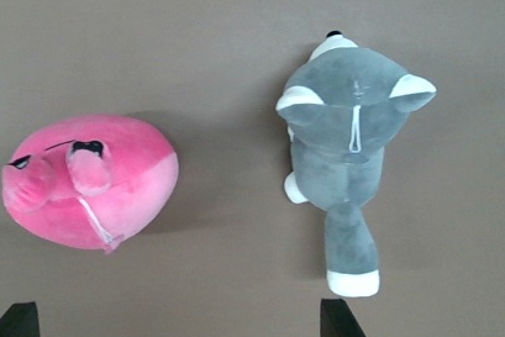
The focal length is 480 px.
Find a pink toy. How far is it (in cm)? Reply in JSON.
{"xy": [89, 179], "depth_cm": 41.1}
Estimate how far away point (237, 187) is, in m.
0.597
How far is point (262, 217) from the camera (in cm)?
59.9
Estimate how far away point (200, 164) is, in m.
0.597
